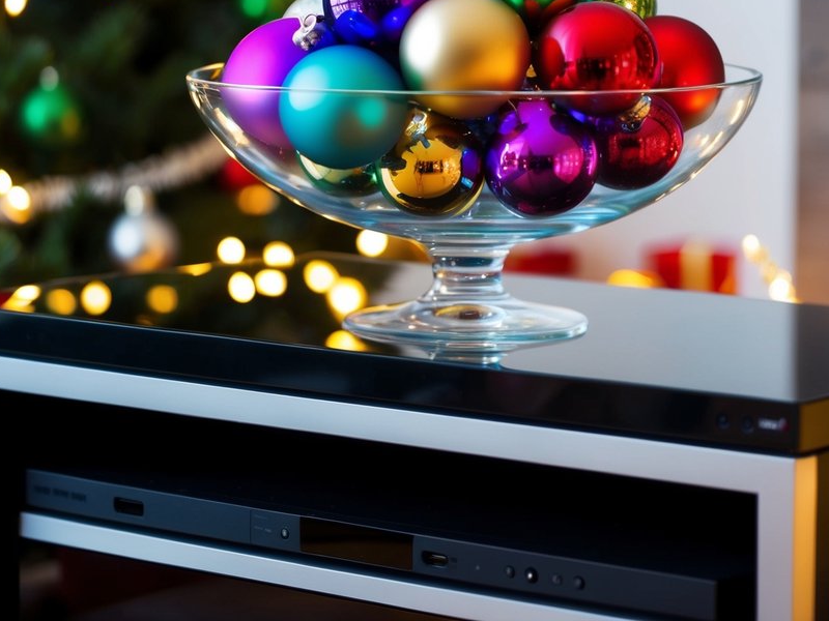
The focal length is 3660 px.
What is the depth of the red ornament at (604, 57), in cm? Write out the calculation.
Opposite edges: (534, 57), (659, 57)
Actual span ≈ 6.6 cm
Span in the image = 659 − 534 = 125 px
Depth = focal length × actual span / span in the image = 3660 × 6.6 / 125 = 193.2 cm
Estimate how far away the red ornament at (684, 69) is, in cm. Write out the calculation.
Opposite edges: (669, 15), (692, 128)
Actual span ≈ 6.4 cm
Span in the image = √((692 − 669)² + (128 − 15)²) = 115 px
Depth = focal length × actual span / span in the image = 3660 × 6.4 / 115 = 203.7 cm
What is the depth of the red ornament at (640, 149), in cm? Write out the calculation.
Opposite edges: (644, 97), (643, 188)
Actual span ≈ 4.9 cm
Span in the image = √((644 − 643)² + (188 − 97)²) = 91 px
Depth = focal length × actual span / span in the image = 3660 × 4.9 / 91 = 197.1 cm
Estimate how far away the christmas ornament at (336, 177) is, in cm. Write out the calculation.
Opposite edges: (299, 166), (376, 181)
Actual span ≈ 4.2 cm
Span in the image = √((376 − 299)² + (181 − 166)²) = 78 px
Depth = focal length × actual span / span in the image = 3660 × 4.2 / 78 = 197.1 cm
